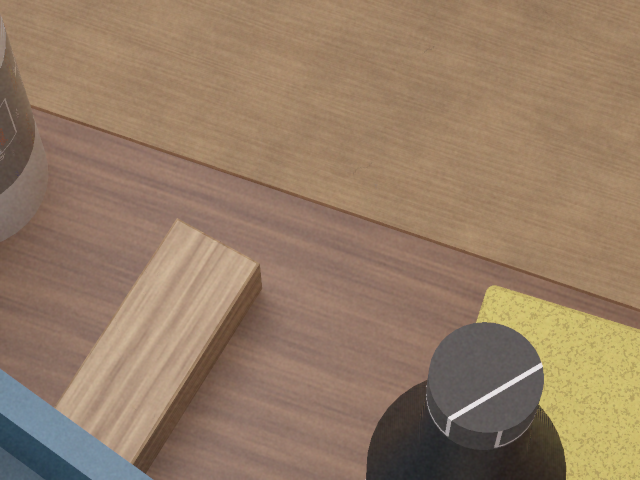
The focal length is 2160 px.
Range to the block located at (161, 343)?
776 mm
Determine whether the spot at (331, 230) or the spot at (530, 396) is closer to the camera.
the spot at (530, 396)
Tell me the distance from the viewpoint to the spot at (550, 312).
784 mm
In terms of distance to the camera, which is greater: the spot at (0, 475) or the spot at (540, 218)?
the spot at (540, 218)
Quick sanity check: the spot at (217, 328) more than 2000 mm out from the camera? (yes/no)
no
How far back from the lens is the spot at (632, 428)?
769 mm
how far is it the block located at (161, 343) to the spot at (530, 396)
245 mm
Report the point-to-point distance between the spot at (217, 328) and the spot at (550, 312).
121 mm
